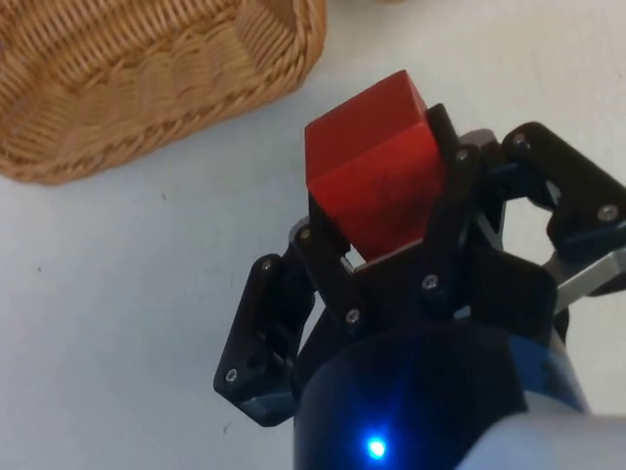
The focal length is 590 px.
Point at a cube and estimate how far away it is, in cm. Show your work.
Pixel: (371, 171)
Edges: (319, 205), (435, 140)
Apparent size = sqrt((435 - 319)^2 + (205 - 140)^2) = 133 px
True size: about 4.2 cm
Depth = focal length * true size / apparent size = 590 * 4.2 / 133 = 18.6 cm
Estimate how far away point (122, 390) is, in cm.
51.5
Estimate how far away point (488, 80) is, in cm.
36.6
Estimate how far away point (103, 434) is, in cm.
54.9
